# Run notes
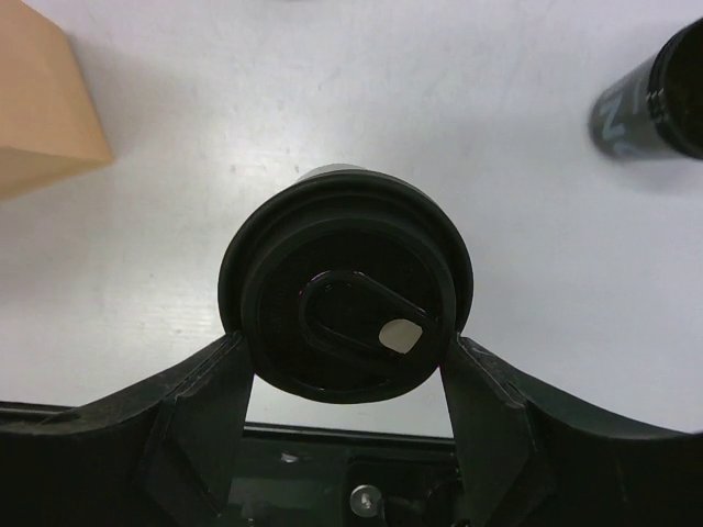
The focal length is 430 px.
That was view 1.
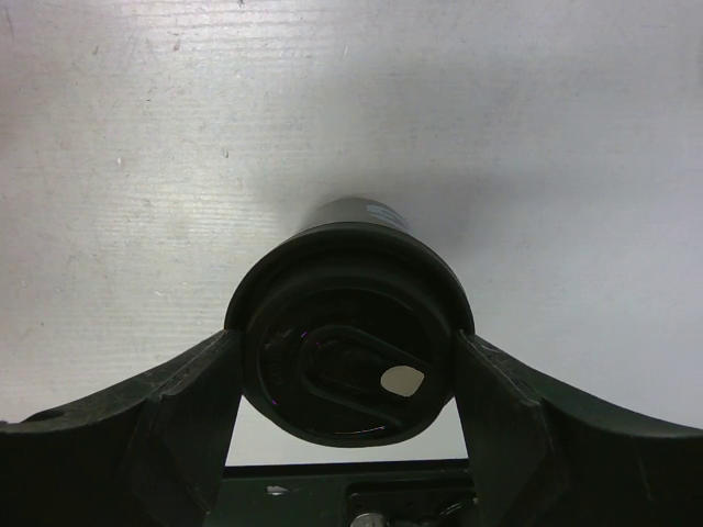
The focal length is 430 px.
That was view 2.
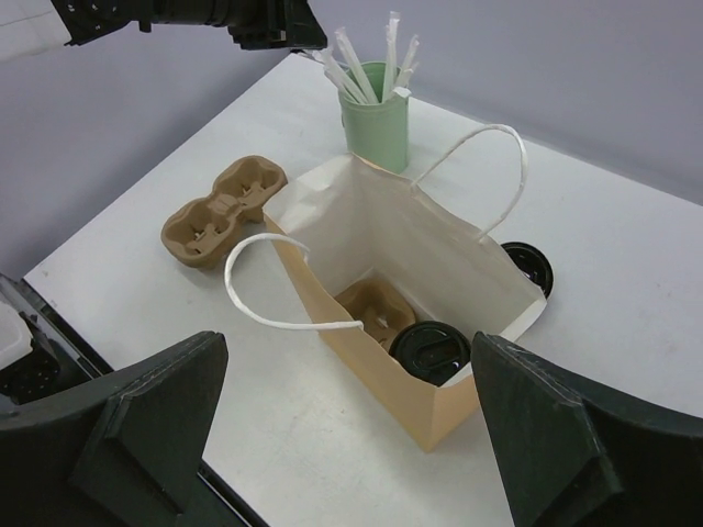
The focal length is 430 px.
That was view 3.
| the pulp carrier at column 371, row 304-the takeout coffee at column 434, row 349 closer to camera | the takeout coffee |
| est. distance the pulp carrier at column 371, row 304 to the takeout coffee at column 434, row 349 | 0.16 m |
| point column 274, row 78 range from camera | 0.93 m |
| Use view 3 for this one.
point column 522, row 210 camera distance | 0.67 m |
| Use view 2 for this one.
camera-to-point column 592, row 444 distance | 0.06 m |
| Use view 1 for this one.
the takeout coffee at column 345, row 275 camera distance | 0.13 m |
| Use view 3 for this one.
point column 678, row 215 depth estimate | 0.63 m |
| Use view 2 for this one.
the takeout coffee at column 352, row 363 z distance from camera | 0.14 m |
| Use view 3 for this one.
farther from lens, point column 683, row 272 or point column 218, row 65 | point column 218, row 65 |
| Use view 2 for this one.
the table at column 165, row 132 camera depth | 0.21 m |
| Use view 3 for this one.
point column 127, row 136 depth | 0.80 m |
